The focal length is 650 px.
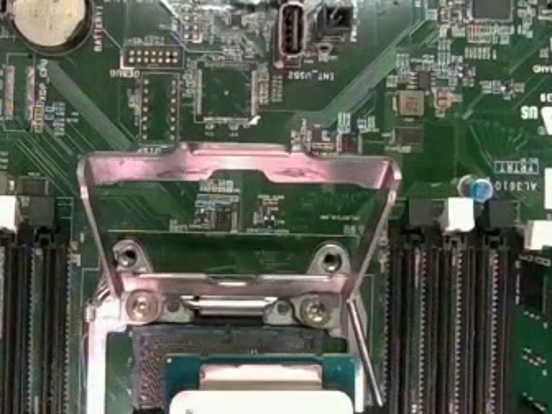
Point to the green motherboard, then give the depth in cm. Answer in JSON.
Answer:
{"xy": [439, 74], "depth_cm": 18.6}

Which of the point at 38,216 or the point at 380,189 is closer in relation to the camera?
the point at 38,216

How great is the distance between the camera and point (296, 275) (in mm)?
183

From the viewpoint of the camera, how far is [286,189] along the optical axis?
0.600 feet

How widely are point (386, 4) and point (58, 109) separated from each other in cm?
9.7

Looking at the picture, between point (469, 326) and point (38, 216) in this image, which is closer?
point (38, 216)

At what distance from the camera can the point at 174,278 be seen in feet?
0.58

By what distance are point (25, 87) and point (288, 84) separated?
0.07 meters

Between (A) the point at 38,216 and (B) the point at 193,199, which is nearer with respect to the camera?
(A) the point at 38,216

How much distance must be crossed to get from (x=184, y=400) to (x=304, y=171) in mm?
69

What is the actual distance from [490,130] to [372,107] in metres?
0.03

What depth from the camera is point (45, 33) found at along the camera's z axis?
0.551 ft

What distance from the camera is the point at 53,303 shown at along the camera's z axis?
0.575 feet

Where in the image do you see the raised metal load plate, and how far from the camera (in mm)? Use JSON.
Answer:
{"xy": [232, 196], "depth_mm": 181}

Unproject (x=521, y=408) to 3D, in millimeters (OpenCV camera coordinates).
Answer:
(64, 52, 178)

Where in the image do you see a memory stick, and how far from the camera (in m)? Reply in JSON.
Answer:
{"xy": [539, 358], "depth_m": 0.170}

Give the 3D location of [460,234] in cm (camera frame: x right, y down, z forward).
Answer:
(4.9, 0.7, 17.8)

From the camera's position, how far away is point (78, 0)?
0.554ft

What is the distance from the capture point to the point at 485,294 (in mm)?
185

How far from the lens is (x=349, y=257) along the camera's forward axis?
7.28 inches
